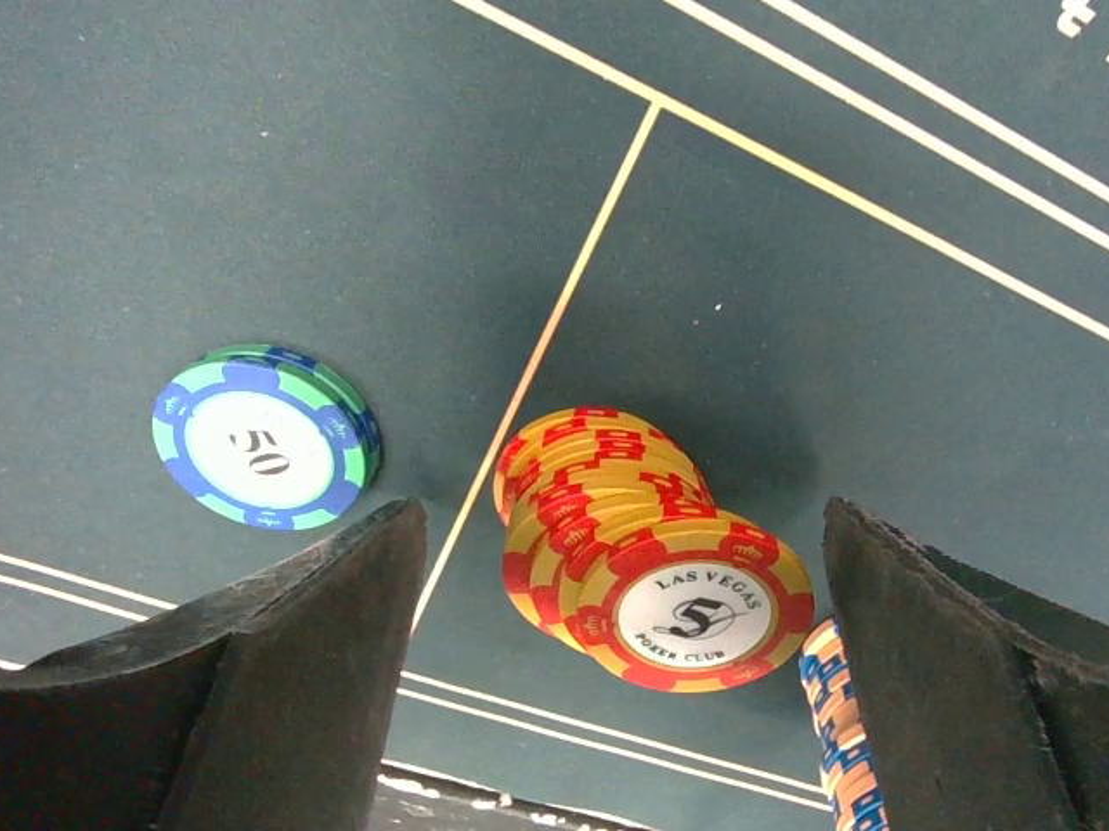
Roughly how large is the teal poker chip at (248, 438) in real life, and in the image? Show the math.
Actual size ≈ 4.1 cm
Opposite edges: (154, 420), (378, 463)
Size in the image = √((378 − 154)² + (463 − 420)²) = 228 px
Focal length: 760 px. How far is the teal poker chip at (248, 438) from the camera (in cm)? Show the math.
Distance from the camera = focal length × actual size ÷ size in the image = 760 × 4.1 ÷ 228 = 13.7 cm
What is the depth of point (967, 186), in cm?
12.2
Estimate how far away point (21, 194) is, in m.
0.122
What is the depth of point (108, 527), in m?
0.163
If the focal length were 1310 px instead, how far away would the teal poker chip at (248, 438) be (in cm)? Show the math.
Distance from the camera = focal length × actual size ÷ size in the image = 1310 × 4.1 ÷ 228 = 23.6 cm
